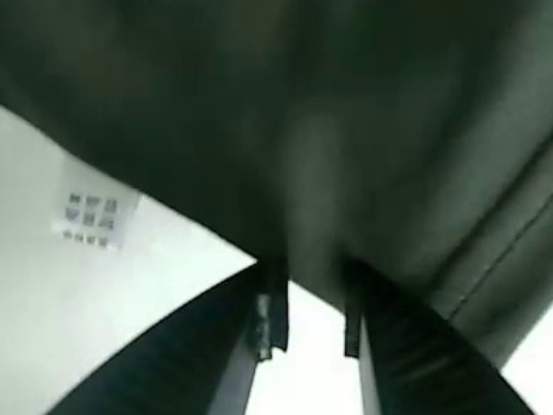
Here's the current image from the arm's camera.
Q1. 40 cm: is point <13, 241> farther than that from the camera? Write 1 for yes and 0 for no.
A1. 0

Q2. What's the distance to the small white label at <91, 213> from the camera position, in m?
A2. 0.154 m

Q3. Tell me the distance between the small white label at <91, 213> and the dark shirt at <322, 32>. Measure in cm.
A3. 6.9 cm

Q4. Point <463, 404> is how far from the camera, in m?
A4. 0.089 m

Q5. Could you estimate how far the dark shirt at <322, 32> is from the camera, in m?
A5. 0.127 m

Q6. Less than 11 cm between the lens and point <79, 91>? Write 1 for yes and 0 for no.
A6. 0

